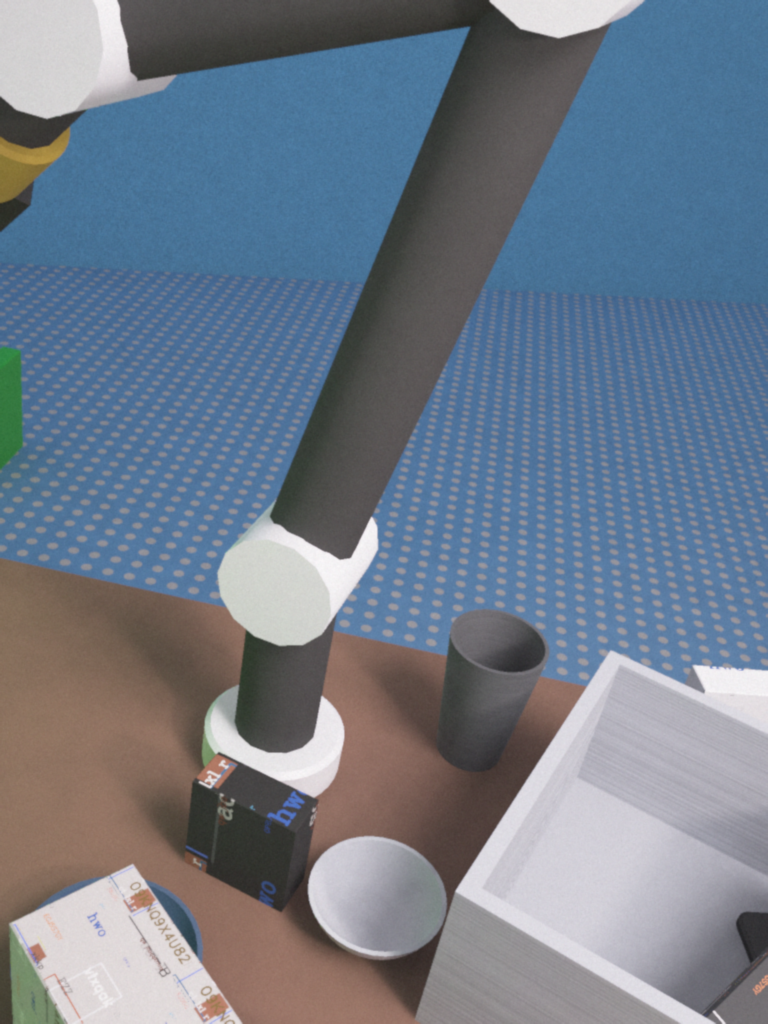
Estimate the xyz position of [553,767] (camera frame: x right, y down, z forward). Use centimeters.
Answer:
(10.6, 16.0, 64.7)

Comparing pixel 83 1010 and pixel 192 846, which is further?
pixel 192 846

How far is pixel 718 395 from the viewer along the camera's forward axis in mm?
3851

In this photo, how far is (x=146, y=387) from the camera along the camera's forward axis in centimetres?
314.4

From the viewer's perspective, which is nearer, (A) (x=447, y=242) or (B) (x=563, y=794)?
(A) (x=447, y=242)

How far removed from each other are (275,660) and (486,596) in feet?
6.139

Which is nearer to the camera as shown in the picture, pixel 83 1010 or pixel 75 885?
pixel 83 1010

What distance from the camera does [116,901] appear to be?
1.418ft

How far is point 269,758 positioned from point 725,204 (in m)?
4.379

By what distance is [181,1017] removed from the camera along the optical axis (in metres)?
0.395

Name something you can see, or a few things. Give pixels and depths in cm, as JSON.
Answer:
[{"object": "bowl", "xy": [377, 897], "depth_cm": 68.3}]

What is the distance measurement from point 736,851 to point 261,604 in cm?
40.2

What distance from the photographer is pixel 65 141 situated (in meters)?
0.588

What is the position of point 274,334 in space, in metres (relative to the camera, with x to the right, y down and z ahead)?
(-0.384, -0.623, 3.637)

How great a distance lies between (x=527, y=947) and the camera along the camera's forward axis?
1.791 ft

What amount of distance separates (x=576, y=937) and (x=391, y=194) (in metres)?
3.699

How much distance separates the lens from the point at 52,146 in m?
0.579

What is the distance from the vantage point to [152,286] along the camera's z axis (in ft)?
12.522
